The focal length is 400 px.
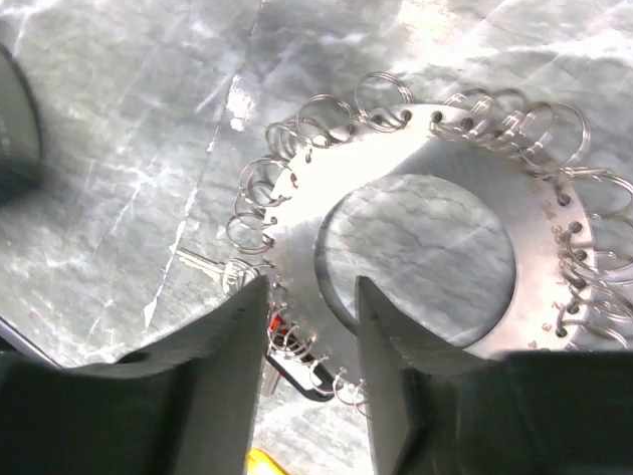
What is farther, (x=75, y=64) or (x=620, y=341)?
(x=75, y=64)

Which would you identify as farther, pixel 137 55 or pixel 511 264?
pixel 137 55

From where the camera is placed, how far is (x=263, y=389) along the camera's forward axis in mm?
237

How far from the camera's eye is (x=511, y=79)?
0.450 ft

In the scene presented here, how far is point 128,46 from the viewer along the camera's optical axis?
193 mm

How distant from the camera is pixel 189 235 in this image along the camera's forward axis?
21.8 cm

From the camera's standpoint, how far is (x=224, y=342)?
86mm

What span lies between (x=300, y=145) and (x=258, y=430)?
18.4cm

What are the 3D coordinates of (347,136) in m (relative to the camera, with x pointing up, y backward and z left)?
(0.043, -0.166, -0.013)

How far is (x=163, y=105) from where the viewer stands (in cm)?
19.6

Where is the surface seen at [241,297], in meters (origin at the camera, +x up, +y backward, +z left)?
(-0.018, -0.120, 0.023)

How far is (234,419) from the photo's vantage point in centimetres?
9.3

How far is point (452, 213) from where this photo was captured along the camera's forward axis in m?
0.161

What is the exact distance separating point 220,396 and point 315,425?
0.556 ft

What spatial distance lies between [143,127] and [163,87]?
0.082 ft

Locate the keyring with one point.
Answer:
(398, 168)

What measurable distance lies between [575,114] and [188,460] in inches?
6.02

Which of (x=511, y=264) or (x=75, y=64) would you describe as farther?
(x=75, y=64)
